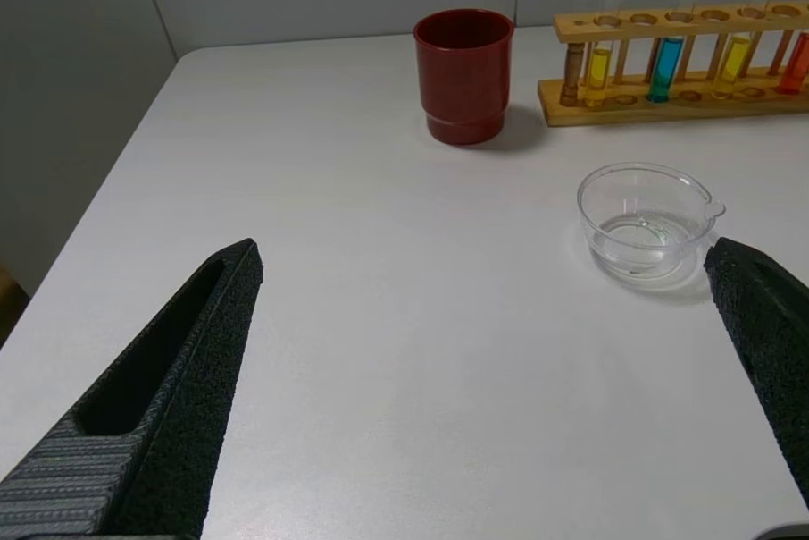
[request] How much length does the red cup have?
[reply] 11.5 centimetres
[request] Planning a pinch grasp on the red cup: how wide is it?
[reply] 7.3 centimetres
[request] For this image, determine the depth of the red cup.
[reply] 47.4 centimetres
